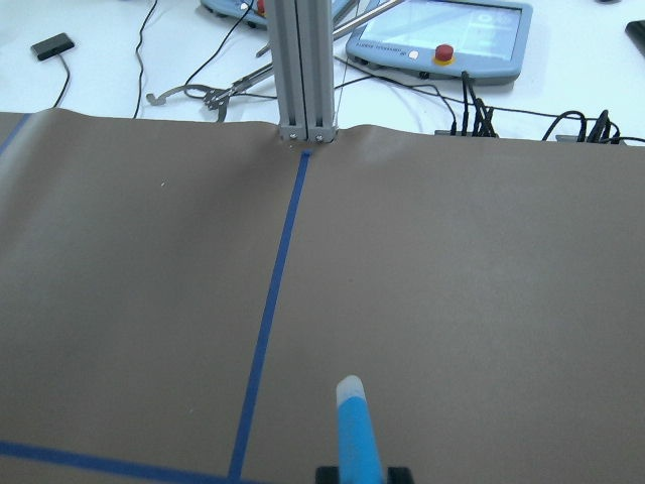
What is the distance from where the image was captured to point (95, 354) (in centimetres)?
43.0

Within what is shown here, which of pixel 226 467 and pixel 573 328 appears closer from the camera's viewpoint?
pixel 226 467

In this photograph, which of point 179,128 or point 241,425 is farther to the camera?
point 179,128

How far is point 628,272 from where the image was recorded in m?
0.448

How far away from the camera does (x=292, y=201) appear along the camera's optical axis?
523 mm

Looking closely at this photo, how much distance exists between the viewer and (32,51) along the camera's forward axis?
91.7 cm

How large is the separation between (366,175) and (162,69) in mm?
533

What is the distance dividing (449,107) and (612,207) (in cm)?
33.2

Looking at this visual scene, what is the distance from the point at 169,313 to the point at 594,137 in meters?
0.582

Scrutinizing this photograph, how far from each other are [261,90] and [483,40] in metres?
0.391

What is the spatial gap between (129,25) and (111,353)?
0.783 m

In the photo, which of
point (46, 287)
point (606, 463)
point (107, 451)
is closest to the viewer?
point (606, 463)

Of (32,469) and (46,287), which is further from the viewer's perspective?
(46,287)

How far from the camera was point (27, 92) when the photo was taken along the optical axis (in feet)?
2.773

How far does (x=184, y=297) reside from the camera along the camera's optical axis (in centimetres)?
46.0

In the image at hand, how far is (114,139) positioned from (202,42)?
1.304ft

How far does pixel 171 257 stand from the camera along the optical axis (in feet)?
1.602

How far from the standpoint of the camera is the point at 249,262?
1.571ft

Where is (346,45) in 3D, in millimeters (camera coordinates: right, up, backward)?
(41, 342, -817)

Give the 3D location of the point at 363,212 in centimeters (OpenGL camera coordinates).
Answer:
(4.4, 3.1, -50.9)

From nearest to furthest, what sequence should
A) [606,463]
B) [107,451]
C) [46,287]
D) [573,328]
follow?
[606,463] < [107,451] < [573,328] < [46,287]

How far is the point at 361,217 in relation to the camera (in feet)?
1.656

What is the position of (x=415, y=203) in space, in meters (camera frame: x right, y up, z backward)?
(0.102, 0.041, -0.513)
